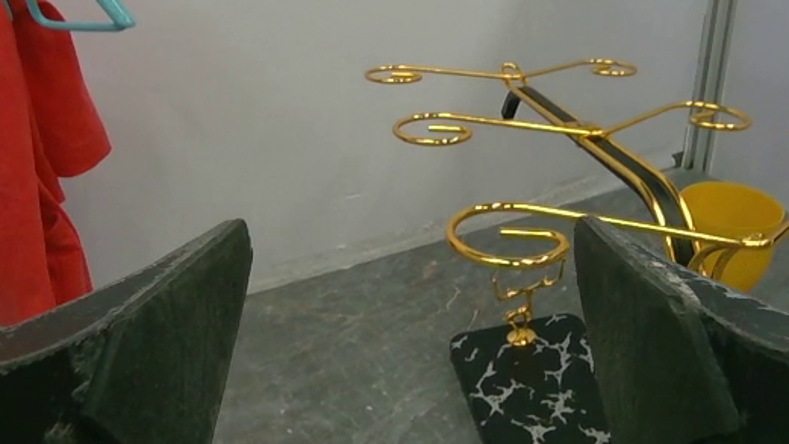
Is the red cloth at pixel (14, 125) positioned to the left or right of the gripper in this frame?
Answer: left
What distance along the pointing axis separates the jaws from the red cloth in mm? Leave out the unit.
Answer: 151
